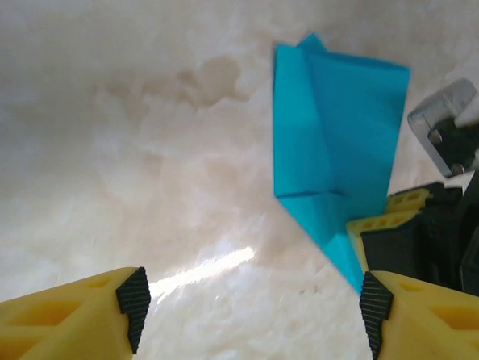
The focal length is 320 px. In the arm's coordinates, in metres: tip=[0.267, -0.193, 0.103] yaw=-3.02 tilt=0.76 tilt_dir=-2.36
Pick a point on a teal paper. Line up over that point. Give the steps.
Teal paper: at (339, 103)
Where the gripper would land: (152, 230)
Gap right in the picture ≈ 0.133 m
Gap up in the picture ≈ 0.080 m
Picture right, in the arm's axes = (cos(yaw), sin(yaw)) = (cos(-3.02), sin(-3.02)) = (-0.993, -0.121)
Picture up, in the arm's axes = (-sin(yaw), cos(yaw)) = (0.121, -0.993)
Move = gap right · picture right + gap up · picture up = 0.133 · (-0.993, -0.121) + 0.080 · (0.121, -0.993) = (-0.122, -0.096) m
Goal = tip + move = (0.267, -0.193) + (-0.122, -0.096) = (0.145, -0.289) m
Length of the move = √((-0.122)² + (-0.096)²) = 0.155 m
Lined up already (within 0.02 m)? 0.155 ≥ 0.02, so no
